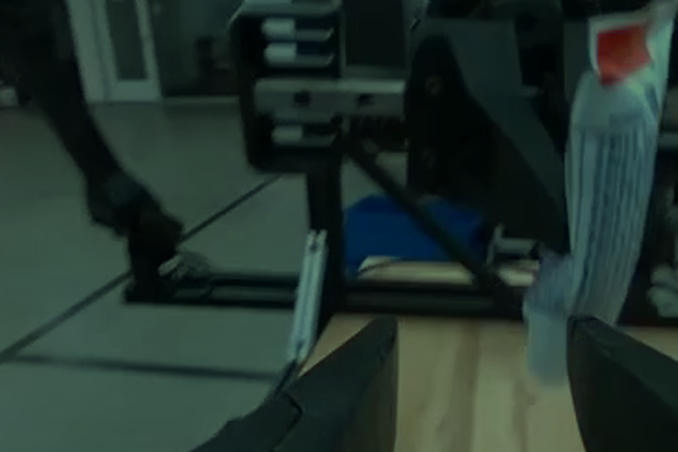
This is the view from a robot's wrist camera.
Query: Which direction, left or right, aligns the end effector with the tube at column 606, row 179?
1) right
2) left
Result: 1
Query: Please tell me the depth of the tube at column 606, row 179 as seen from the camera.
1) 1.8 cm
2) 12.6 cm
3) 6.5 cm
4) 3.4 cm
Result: 2
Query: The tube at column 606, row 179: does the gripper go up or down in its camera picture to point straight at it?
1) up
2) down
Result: 1
